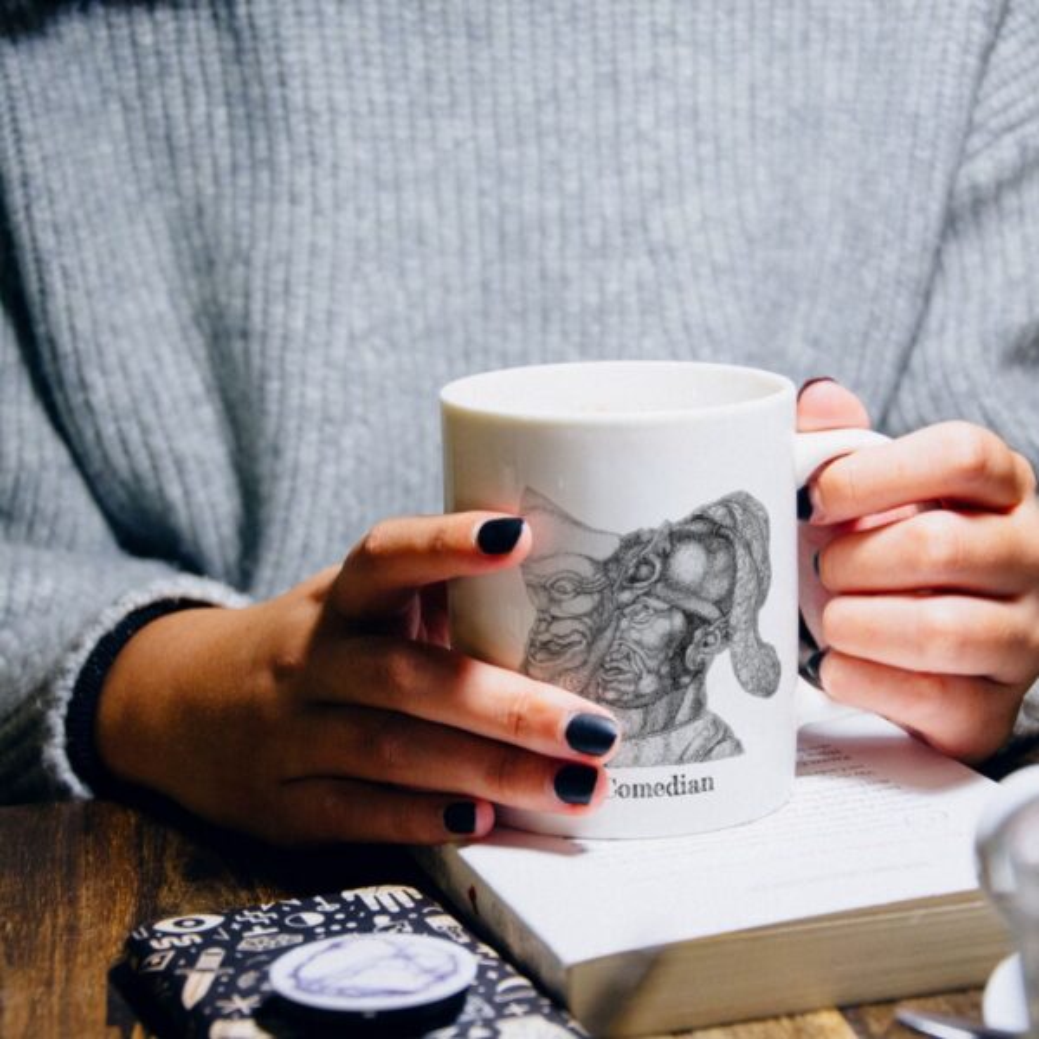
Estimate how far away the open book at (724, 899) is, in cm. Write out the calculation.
Edges: (433, 877), (992, 787)
Actual size ~ 11.9 cm
Size in pixels = sqrt((992 - 433)**2 + (877 - 787)**2) = 566 px
Focal length ~ 3030 px
Depth = focal length * actual size / size in pixels = 3030 * 11.9 / 566 = 63.7 cm
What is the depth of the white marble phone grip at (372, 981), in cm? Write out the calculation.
Edges: (267, 980), (474, 980)
Actual size ~ 4.2 cm
Size in pixels = 474 - 267 = 207 px
Depth = focal length * actual size / size in pixels = 3030 * 4.2 / 207 = 61.5 cm
